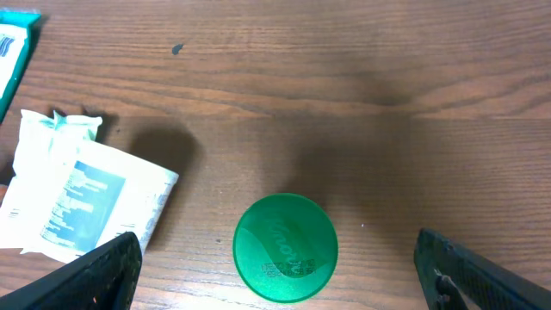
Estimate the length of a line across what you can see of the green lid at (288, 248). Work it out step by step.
Real span ~ 6.4 cm
Endpoints: (233, 248), (337, 248)
Span in pixels = 337 - 233 = 104 px
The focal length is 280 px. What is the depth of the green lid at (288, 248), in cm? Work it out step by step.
Depth = focal length * real span / span in pixels = 280 * 6.4 / 104 = 17.2 cm
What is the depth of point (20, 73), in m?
0.318
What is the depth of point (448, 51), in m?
0.296
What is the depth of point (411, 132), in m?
0.273
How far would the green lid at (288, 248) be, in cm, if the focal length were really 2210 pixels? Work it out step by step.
Depth = focal length * real span / span in pixels = 2210 * 6.4 / 104 = 136.0 cm
